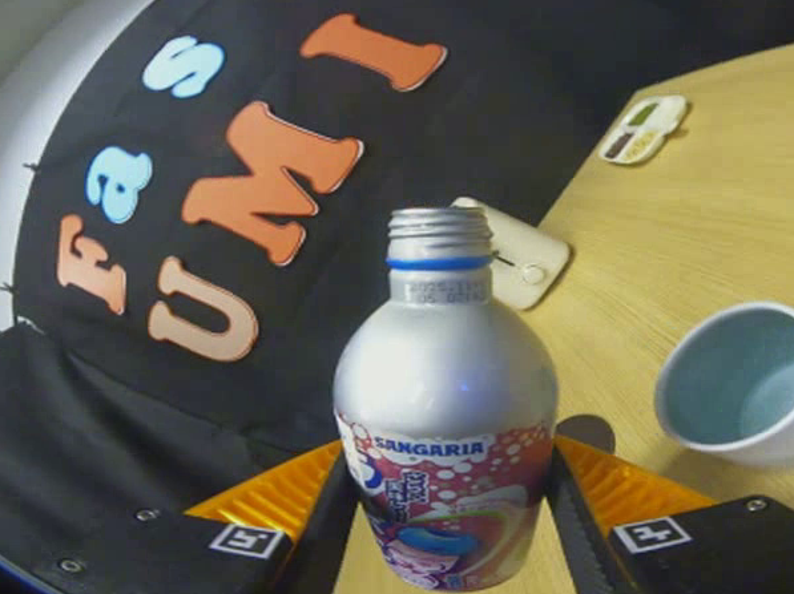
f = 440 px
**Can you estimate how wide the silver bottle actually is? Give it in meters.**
Roughly 0.06 m.

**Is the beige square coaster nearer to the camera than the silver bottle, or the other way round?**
The silver bottle.

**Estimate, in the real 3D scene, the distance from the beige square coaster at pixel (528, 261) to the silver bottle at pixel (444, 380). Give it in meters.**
Roughly 0.37 m.

